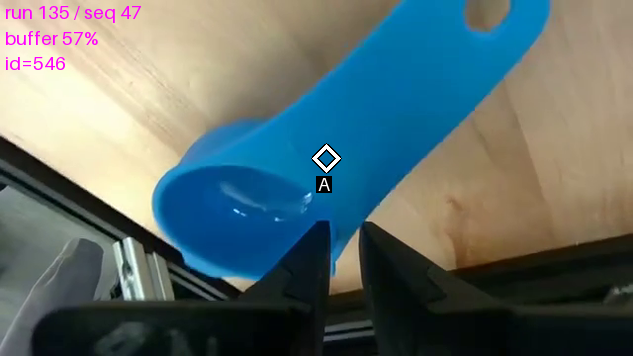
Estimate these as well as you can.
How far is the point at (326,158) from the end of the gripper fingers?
2.9 centimeters
